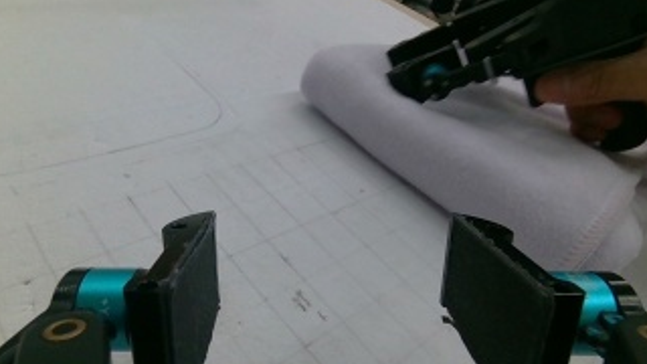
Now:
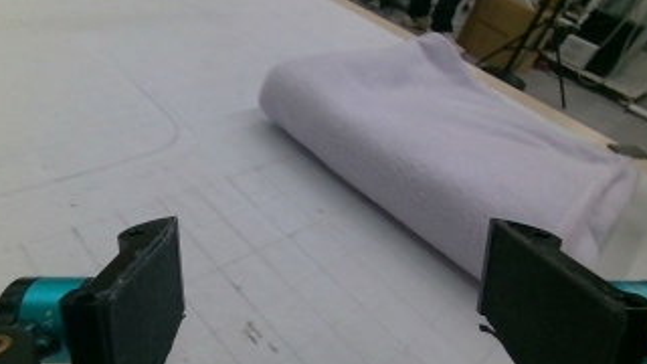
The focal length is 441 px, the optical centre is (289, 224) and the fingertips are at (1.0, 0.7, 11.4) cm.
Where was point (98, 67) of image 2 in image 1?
[143, 48]
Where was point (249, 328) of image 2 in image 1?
[299, 297]
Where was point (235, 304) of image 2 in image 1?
[284, 274]
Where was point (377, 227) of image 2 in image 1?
[416, 209]
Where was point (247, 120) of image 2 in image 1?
[288, 102]
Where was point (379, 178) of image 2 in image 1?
[419, 162]
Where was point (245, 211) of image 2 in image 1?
[290, 188]
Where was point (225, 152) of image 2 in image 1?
[268, 132]
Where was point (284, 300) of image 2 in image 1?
[330, 272]
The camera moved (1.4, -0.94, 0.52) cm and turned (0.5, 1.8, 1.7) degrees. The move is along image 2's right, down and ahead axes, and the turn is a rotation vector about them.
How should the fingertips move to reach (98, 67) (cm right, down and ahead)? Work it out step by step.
Match in image 1: (143, 48)
Lens distortion: small
With the camera's turn undone = (143, 48) rotated by (-0.5, -1.8, -1.7) degrees = (123, 55)
Shift in x = 123 - 98 = 25 px
Pixels from centre = 123 - 289 = -166 px
Depth = (focal length * move right - pixels from centre * move ahead) / shift = (441 * 1.4 - (-166) * 0.52) / 25 = (617.4 - (-86.32)) / 25 = 703.72 / 25 = 28.1 cm
Right of the camera ~ -12.3 cm
Down from the camera ~ -10.1 cm
Offset = (right, down, depth) - fingertips = (-12.3, -10.1, 28.1) - (1.0, 0.7, 11.4) = (-13.3, -10.8, 16.7) cm
Is that point where the fingertips would close? no
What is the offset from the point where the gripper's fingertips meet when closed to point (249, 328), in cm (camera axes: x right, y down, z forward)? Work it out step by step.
Match in image 1: (299, 297)
Lens distortion: small
With the camera's turn undone = (299, 297) rotated by (-0.5, -1.8, -1.7) degrees = (287, 301)
Shift in x = 287 - 249 = 38 px
Pixels from centre = 287 - 289 = -2 px
Depth = (focal length * move right - pixels from centre * move ahead) / shift = (441 * 1.4 - (-2) * 0.52) / 38 = (617.4 - (-1.04)) / 38 = 618.44 / 38 = 16.3 cm
Right of the camera = (x - centre x) * depth / focal length = (249 - 289) * 16.3 / 441 = -1.5 cm
Down from the camera = (y - centre y) * depth / focal length = (328 - 224) * 16.3 / 441 = 3.8 cm
Offset = (right, down, depth) - fingertips = (-1.5, 3.8, 16.3) - (1.0, 0.7, 11.4) = (-2.5, 3.1, 4.9) cm
Is that point where the fingertips would close? no
